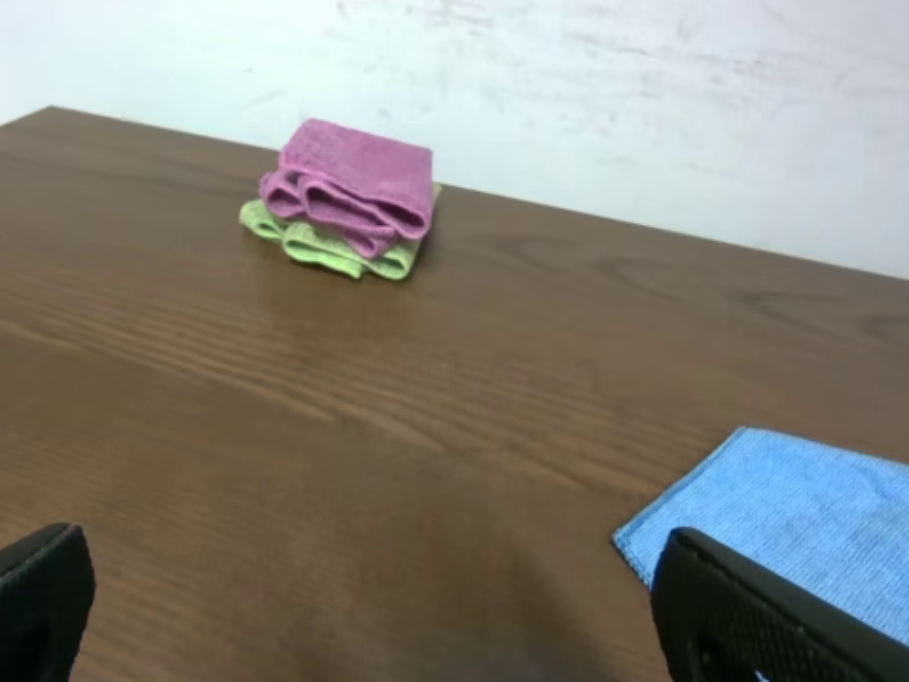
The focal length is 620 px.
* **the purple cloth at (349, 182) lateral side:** left
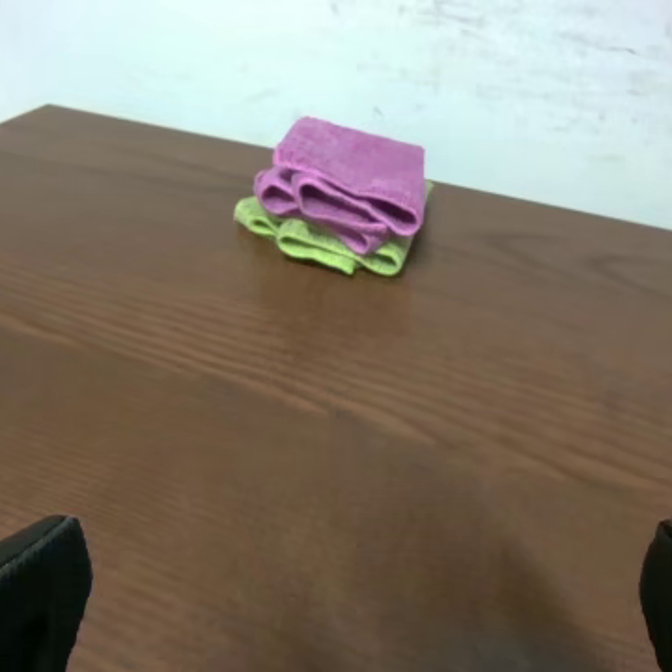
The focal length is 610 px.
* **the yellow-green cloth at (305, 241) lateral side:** left
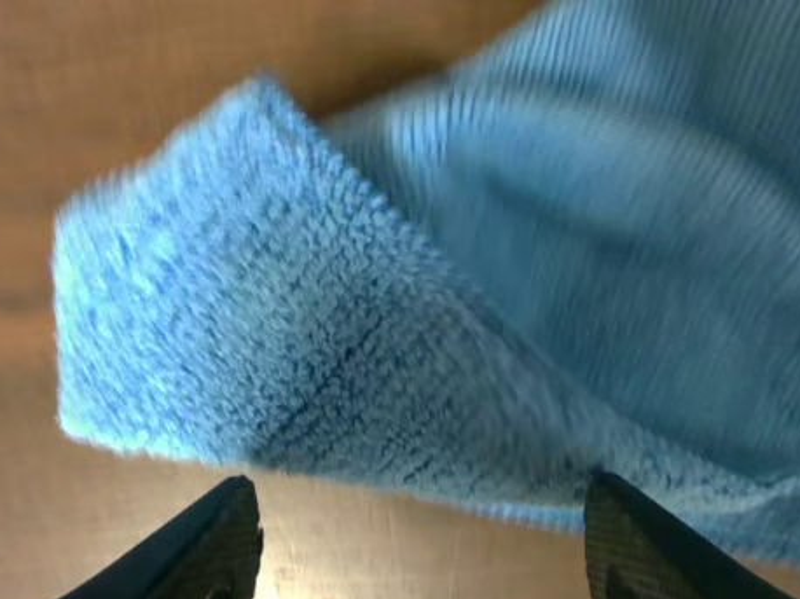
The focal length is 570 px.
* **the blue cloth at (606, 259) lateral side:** right
